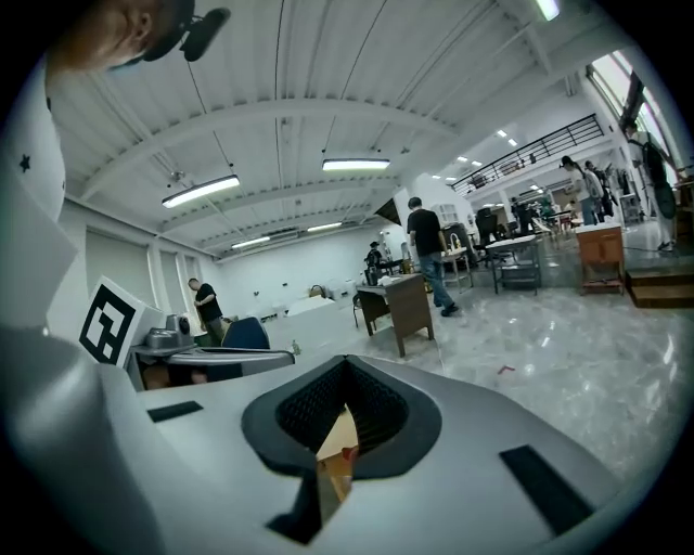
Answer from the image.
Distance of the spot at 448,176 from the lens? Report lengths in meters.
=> ~4.1 meters
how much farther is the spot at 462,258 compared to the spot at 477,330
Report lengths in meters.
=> ~1.5 meters
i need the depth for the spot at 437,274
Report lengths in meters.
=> ~2.1 meters
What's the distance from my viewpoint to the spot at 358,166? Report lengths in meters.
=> ~2.3 meters
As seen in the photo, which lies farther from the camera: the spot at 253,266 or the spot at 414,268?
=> the spot at 253,266
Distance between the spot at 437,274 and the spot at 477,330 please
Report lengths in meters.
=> ~0.9 meters
